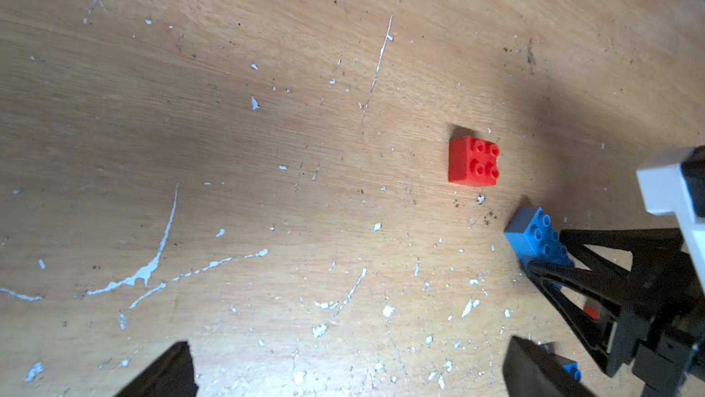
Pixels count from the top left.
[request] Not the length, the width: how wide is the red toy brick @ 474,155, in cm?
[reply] about 3.8 centimetres
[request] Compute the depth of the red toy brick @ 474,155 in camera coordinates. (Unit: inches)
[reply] about 9.8 inches
